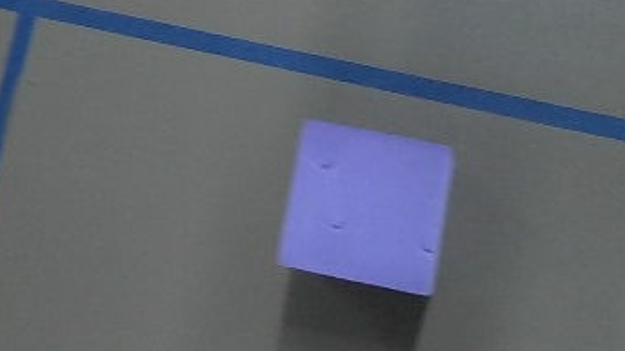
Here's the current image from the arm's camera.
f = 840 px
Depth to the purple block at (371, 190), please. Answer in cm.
33.8 centimetres

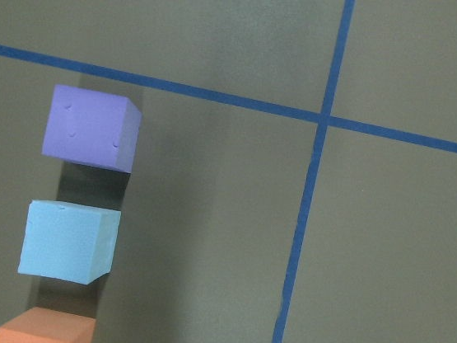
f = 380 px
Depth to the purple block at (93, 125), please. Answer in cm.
31.6 centimetres

